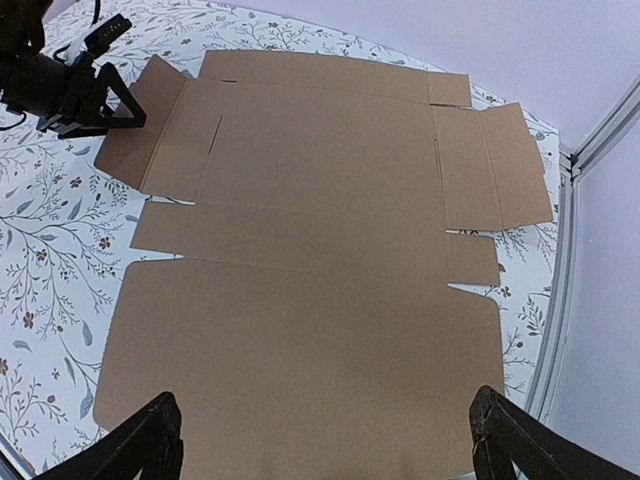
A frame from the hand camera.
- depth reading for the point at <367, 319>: 11.4 in.
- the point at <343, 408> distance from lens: 10.0 in.
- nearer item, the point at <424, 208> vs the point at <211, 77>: The point at <424, 208>.
